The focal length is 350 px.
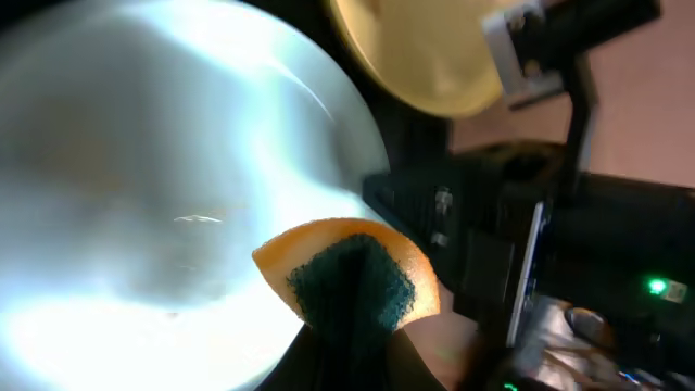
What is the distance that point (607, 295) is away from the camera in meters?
0.126

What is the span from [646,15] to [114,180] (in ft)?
0.624

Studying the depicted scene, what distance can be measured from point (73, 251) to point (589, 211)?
191mm

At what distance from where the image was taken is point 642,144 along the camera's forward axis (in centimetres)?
60.2

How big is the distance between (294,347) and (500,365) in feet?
1.185

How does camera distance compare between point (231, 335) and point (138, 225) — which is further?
point (231, 335)

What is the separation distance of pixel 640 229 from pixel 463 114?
132mm

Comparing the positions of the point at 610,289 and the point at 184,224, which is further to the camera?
the point at 184,224

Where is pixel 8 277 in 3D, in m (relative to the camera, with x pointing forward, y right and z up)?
(0.117, -0.115, -0.027)

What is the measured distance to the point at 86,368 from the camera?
0.130 metres

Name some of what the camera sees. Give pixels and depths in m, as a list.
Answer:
- plate [164, 163]: 0.144 m
- sponge [348, 276]: 0.078 m

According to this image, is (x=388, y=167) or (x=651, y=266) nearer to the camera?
(x=651, y=266)

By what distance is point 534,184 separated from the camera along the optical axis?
12.0cm

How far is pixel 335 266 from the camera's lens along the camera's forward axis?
8.0 centimetres

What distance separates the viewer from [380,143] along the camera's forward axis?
0.206 metres

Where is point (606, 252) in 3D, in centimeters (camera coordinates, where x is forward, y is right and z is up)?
(12.4, 9.1, -2.0)

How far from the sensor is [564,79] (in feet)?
0.406

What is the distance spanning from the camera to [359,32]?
0.199 metres
